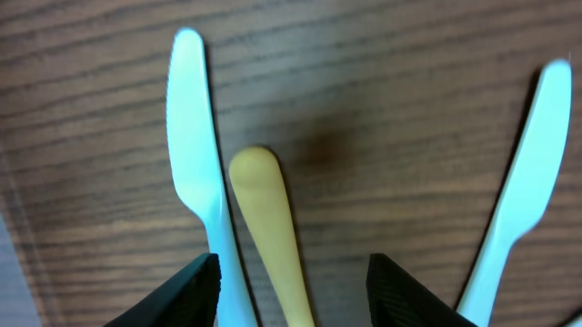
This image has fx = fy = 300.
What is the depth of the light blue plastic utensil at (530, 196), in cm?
14.0
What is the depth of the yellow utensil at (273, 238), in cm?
13.9
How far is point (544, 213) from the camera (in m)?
0.14
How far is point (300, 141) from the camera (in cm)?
13.3
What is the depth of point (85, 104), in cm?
13.0
